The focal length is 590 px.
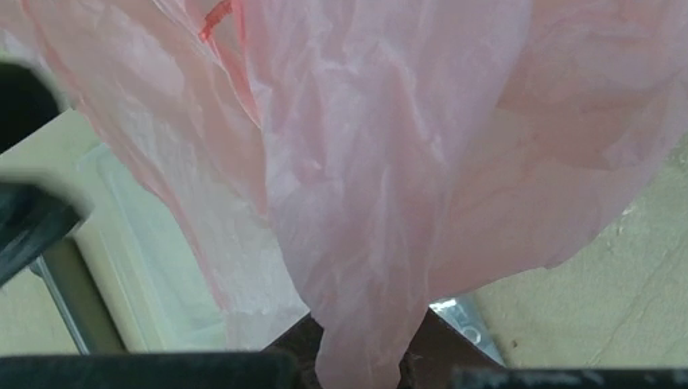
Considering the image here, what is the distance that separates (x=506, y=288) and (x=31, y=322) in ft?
1.236

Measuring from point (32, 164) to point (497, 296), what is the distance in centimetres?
31.3

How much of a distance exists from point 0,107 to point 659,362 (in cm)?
25.9

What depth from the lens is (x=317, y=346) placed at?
3.47 inches

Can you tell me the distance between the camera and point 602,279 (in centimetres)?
24.4

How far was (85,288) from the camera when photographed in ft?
1.325

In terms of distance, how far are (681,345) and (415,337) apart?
20.0 centimetres

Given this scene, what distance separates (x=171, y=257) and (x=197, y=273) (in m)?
0.020

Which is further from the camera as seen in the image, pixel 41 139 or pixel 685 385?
pixel 41 139

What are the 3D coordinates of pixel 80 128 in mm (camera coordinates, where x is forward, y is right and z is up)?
(364, -159, 40)

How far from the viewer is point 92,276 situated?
1.342 feet

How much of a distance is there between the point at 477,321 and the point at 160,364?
0.845 feet

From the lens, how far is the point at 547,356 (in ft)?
0.881

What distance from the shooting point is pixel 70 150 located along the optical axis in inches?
14.76

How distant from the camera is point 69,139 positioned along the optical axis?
14.66 inches

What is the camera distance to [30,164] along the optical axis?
400 mm

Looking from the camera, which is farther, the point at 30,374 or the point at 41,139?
the point at 41,139

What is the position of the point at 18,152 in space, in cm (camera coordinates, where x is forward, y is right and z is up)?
(40.2, -21.6, 2.8)

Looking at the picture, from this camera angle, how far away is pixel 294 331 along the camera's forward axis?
0.313 ft

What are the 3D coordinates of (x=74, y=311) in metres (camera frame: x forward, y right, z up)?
(0.397, -0.175, -0.076)
